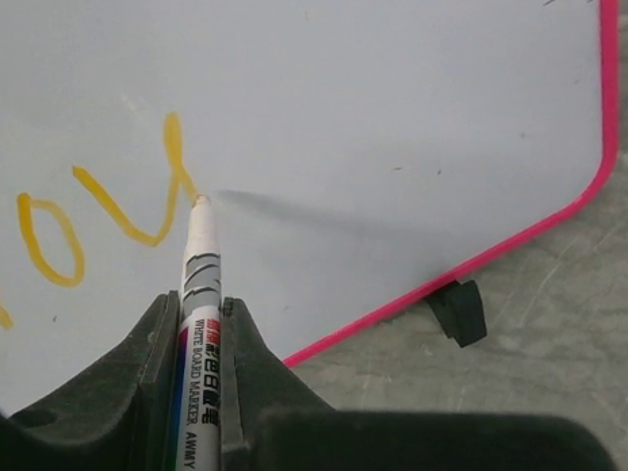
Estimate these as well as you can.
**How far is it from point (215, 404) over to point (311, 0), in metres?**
About 0.11 metres, straight-line.

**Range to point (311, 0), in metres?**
0.16 metres.

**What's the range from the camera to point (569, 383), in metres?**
It's 0.28 metres away.

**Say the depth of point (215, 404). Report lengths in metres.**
0.10 metres or so.

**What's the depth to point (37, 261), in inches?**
Around 7 inches.

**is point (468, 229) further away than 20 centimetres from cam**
Yes

